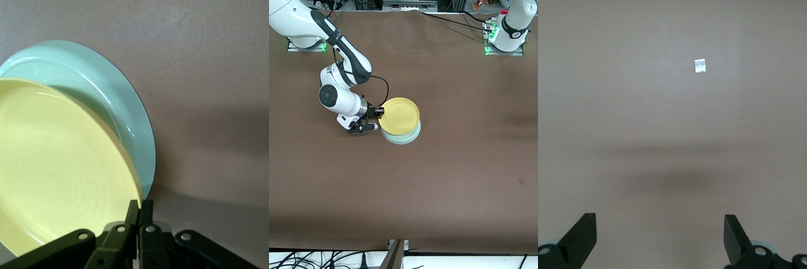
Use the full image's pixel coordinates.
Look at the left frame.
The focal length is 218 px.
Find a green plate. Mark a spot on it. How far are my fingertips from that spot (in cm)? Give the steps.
Where the fingertips would meet: at (143, 214), depth ≈ 16.4 cm
Green plate: at (110, 90), depth ≈ 16.8 cm
Forward = object depth − fingertip depth = 16.8 − 16.4 = 0.4 cm
Right of the fingertips ≈ -2.5 cm
Down from the fingertips ≈ -9.4 cm
Straight-line distance = √(forward² + right² + down²) = √(0.4² + (-2.5)² + (-9.4)²) = 9.7 cm
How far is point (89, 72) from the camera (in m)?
0.169
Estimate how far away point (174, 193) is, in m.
0.184
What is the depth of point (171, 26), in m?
0.148
